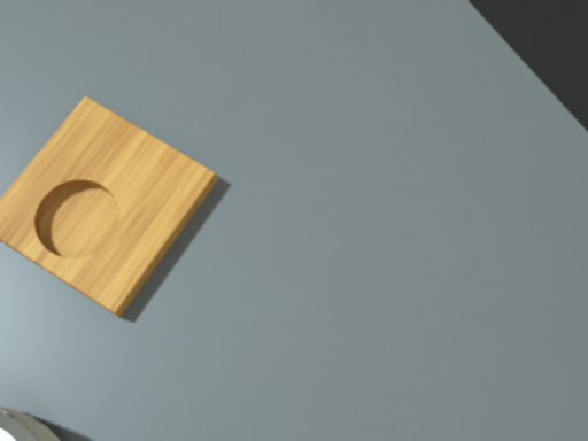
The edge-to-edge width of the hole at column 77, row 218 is 3.4 cm.
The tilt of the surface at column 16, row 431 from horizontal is 45 deg.
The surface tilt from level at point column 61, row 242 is 0 deg.
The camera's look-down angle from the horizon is 71 deg.
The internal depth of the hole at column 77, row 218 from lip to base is 0.7 cm.
